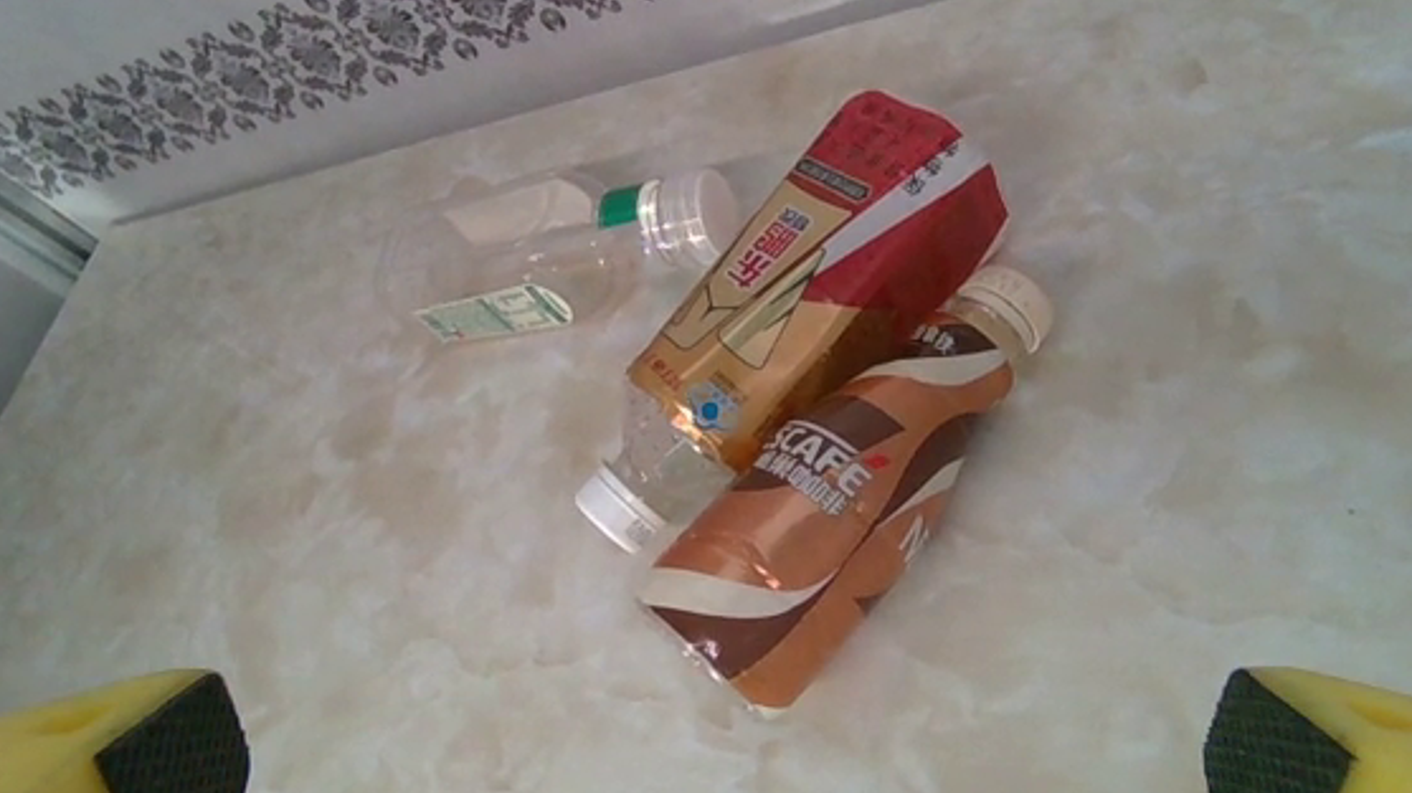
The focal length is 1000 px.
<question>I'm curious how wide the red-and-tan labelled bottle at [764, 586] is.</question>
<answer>5.1 centimeters.</answer>
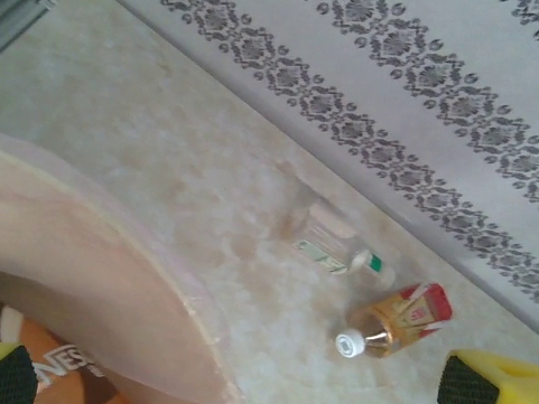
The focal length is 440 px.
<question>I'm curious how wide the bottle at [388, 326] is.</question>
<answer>6.0 centimeters.</answer>
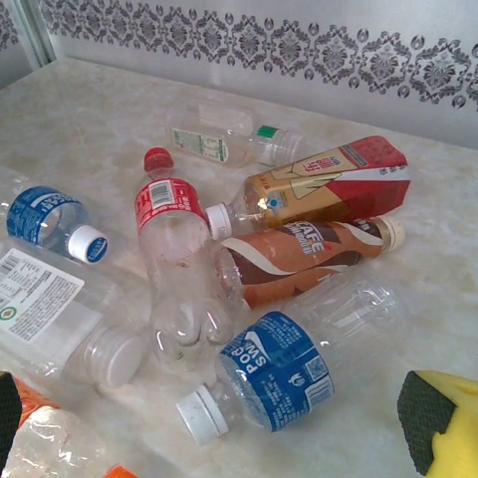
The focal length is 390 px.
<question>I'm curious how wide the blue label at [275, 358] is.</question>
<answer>4.5 centimeters.</answer>
